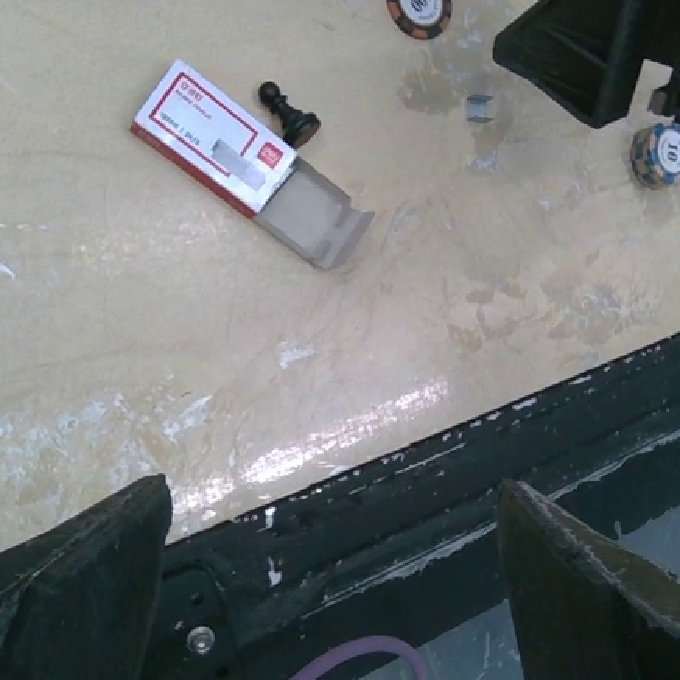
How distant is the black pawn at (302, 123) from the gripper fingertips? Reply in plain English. The gap is 229 mm.
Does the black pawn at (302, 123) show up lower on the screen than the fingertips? No.
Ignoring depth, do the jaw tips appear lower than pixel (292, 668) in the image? No.
